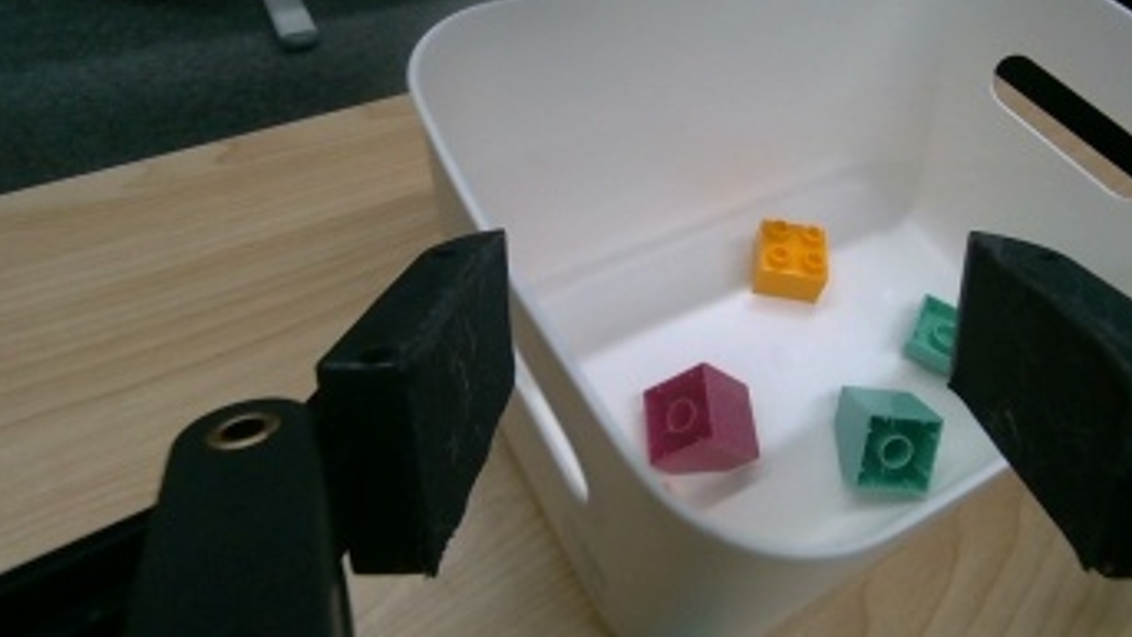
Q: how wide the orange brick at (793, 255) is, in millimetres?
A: 34
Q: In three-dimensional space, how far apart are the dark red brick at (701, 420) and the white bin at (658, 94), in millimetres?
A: 126
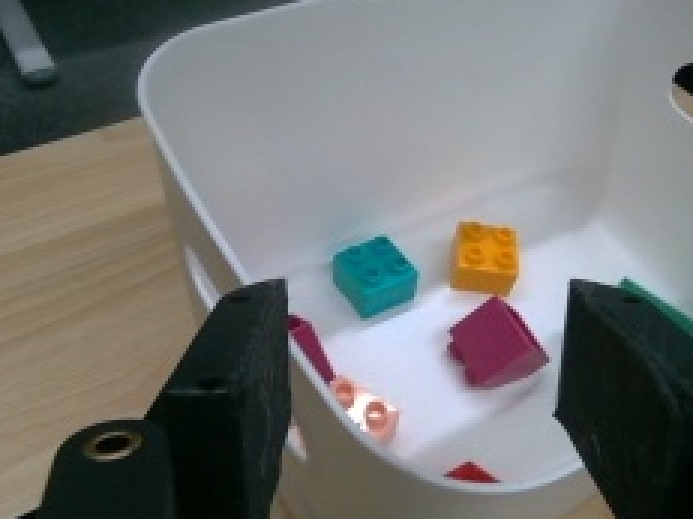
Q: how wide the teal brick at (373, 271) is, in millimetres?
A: 37
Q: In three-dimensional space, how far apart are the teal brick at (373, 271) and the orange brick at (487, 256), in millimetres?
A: 62
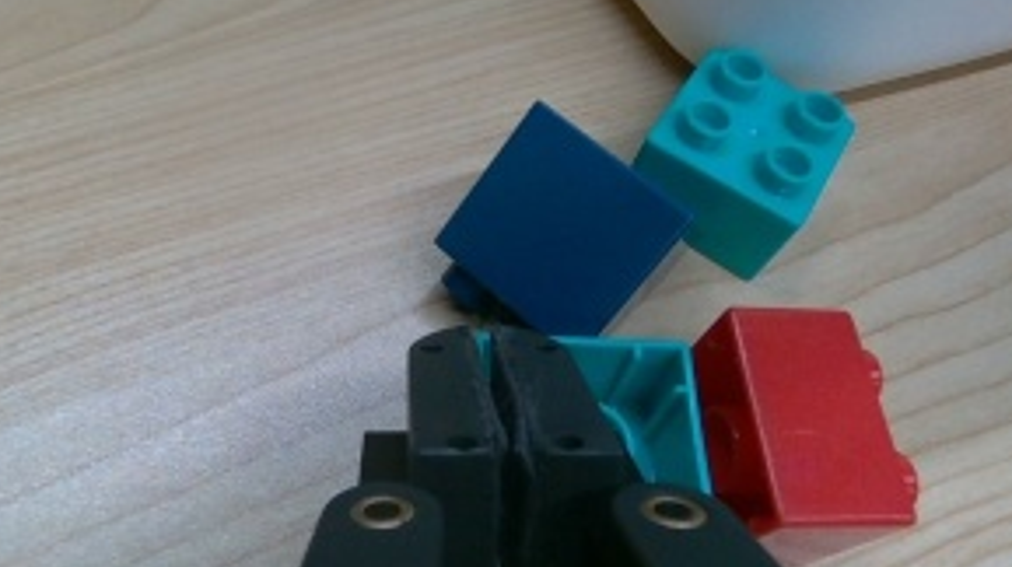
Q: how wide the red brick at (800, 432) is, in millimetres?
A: 23
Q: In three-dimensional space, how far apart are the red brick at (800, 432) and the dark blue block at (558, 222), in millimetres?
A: 47
